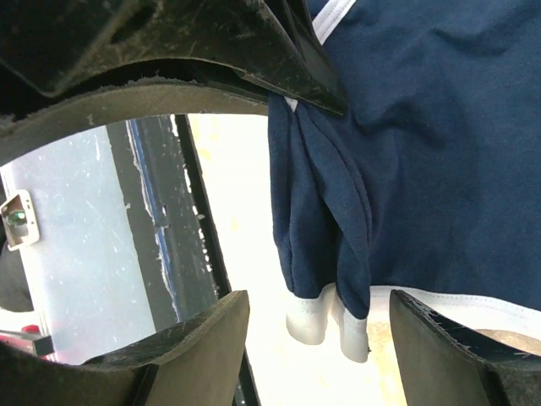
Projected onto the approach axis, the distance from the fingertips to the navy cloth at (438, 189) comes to 1.4 inches.
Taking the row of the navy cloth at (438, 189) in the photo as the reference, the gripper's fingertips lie below it.
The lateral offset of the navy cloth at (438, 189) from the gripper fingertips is 2.1 inches to the right.
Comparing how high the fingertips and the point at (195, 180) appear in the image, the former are lower.
